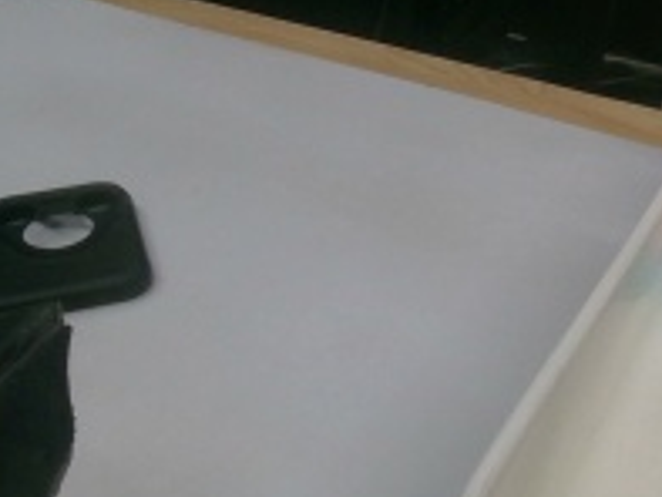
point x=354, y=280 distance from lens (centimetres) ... 30
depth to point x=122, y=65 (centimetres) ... 48
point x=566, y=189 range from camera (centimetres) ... 36
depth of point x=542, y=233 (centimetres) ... 33
